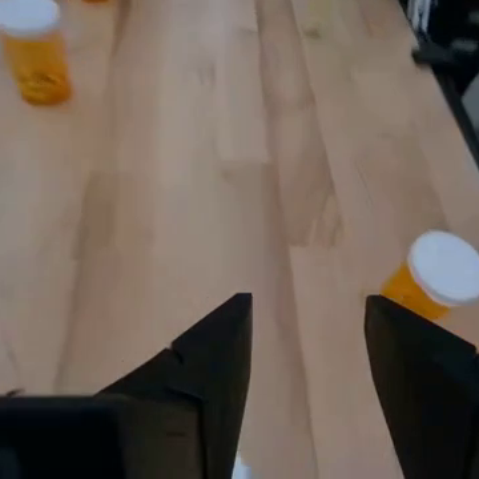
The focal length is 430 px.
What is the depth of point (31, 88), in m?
0.319
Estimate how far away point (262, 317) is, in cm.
27.4
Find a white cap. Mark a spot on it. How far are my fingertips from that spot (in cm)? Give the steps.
Where the fingertips would meet: at (315, 319), depth ≈ 11.0 cm
White cap: at (446, 261), depth ≈ 24.5 cm
Ahead = object depth - fingertip depth = 24.5 - 11.0 = 13.5 cm
Right of the fingertips ≈ 8.7 cm
Down from the fingertips ≈ -0.9 cm
Distance = √(ahead² + right² + down²) = √(13.5² + 8.7² + (-0.9)²) = 16.1 cm
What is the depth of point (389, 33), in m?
0.512
